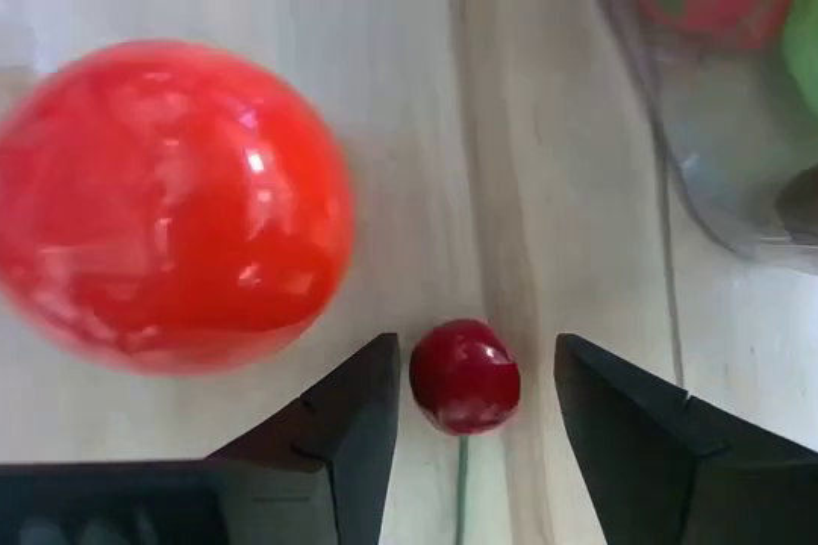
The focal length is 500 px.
**Question:** To stack the small dark-red cherry at pixel 464,373 on top of the red toy tomato at pixel 159,205, which way across the picture must the small dark-red cherry at pixel 464,373 be moved, right or left?
**Answer:** Left.

**Question:** After a quarter turn clockwise of the image, which of the small dark-red cherry at pixel 464,373 or the red toy tomato at pixel 159,205 lies closer to the left edge?
**Answer:** The small dark-red cherry.

**Question:** In this photo, which way should my eyes move to go from the small dark-red cherry at pixel 464,373 to the red toy tomato at pixel 159,205, left or right?
**Answer:** Left.

**Question:** After turning the picture upside down, would the small dark-red cherry at pixel 464,373 end up nearer the bottom edge than the red toy tomato at pixel 159,205?
**Answer:** No.

